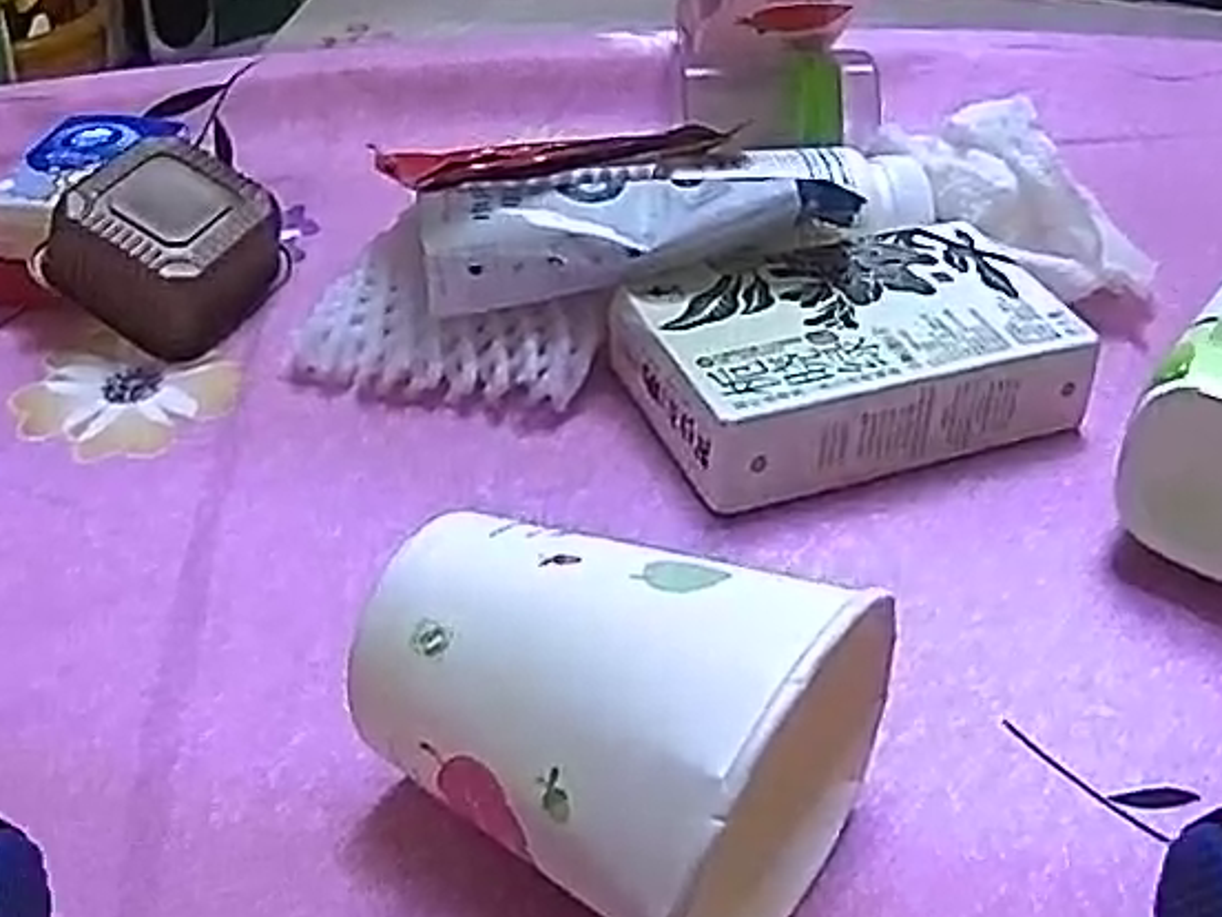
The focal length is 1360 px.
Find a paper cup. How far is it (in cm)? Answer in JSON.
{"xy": [651, 723], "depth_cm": 24.1}
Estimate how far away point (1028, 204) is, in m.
0.448
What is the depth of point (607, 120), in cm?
55.8
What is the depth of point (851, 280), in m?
0.394
